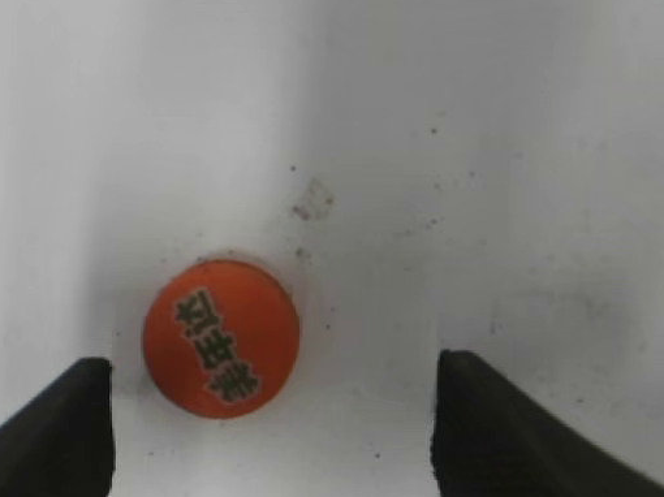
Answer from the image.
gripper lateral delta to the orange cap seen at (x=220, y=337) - Left by 0.01 m
